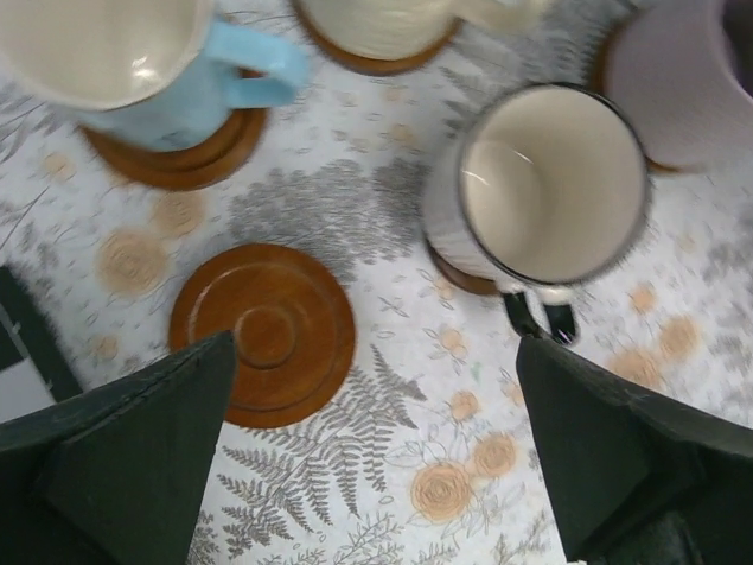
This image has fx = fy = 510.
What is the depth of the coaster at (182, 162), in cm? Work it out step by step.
Real span ≈ 8.4 cm
Opposite edges: (106, 162), (256, 145)
Span in the image = √((256 - 106)² + (162 - 145)²) = 151 px
Distance from the camera = focal length × real span / span in the image = 510 × 8.4 / 151 = 28.4 cm
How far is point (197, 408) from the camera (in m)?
0.119
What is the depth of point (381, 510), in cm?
32.4
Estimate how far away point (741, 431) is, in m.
0.082
